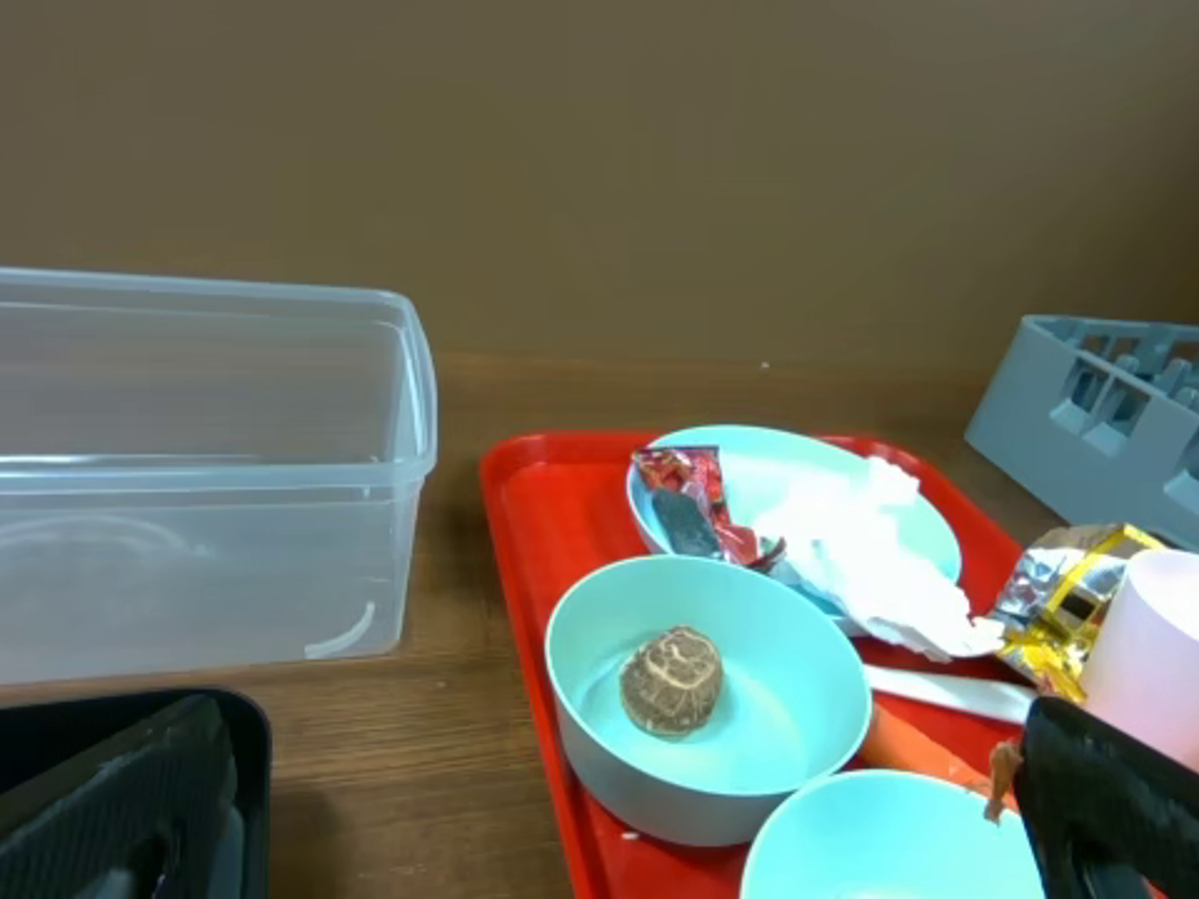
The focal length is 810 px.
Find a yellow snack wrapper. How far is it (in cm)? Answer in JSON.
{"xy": [1065, 578], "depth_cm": 36.8}
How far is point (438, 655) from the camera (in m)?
0.34
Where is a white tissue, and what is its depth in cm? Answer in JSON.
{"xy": [848, 560], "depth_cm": 35.7}
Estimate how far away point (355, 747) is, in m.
0.29
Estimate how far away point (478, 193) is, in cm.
56.4
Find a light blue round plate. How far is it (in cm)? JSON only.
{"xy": [755, 448], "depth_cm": 51.8}
